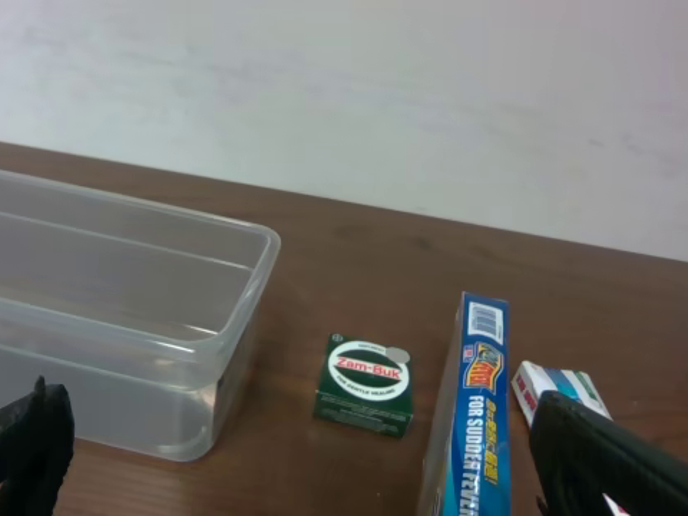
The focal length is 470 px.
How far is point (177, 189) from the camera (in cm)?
57.3
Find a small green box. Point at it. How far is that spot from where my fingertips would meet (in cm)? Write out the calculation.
Where the fingertips would meet: pixel (300, 426), depth ≈ 9.5 cm
Small green box: pixel (364, 396), depth ≈ 29.6 cm
Ahead = object depth - fingertip depth = 29.6 - 9.5 = 20.1 cm
Right of the fingertips ≈ 4.1 cm
Down from the fingertips ≈ 5.5 cm
Straight-line distance = √(ahead² + right² + down²) = √(20.1² + 4.1² + 5.5²) = 21.2 cm
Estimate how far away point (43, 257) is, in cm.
34.5
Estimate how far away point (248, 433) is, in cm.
28.9
